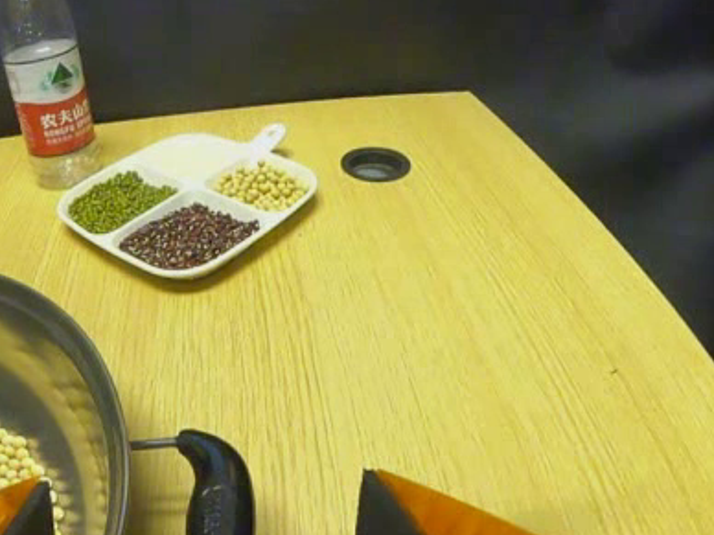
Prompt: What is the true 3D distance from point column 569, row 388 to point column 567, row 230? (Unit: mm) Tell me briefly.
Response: The distance is about 150 millimeters.

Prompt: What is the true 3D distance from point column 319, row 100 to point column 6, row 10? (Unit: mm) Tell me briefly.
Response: The distance is about 317 millimeters.

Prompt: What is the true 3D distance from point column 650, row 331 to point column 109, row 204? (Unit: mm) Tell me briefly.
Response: The distance is about 374 millimeters.

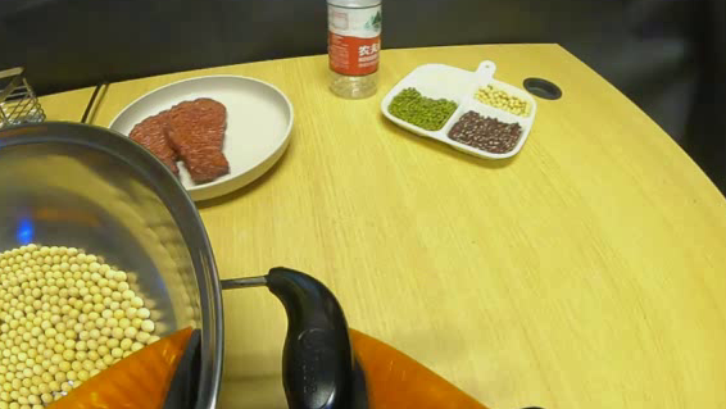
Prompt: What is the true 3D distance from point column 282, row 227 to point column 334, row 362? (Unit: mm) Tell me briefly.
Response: The distance is about 237 millimeters.

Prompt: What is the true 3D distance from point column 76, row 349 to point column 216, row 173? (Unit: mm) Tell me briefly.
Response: The distance is about 232 millimeters.

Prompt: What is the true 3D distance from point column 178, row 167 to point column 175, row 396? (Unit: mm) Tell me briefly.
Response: The distance is about 322 millimeters.

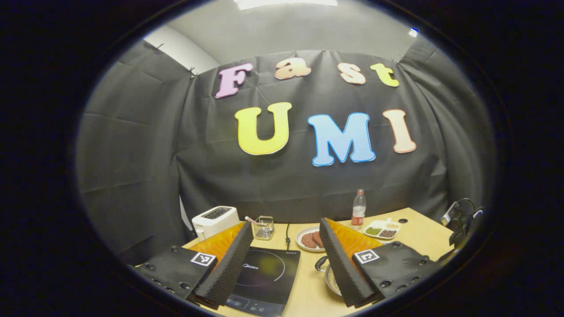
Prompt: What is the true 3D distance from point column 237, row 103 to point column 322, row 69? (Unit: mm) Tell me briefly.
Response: The distance is about 680 millimeters.

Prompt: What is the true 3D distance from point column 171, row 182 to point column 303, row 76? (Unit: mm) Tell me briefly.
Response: The distance is about 1232 millimeters.

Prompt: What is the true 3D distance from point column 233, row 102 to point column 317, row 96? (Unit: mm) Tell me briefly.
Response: The distance is about 561 millimeters.

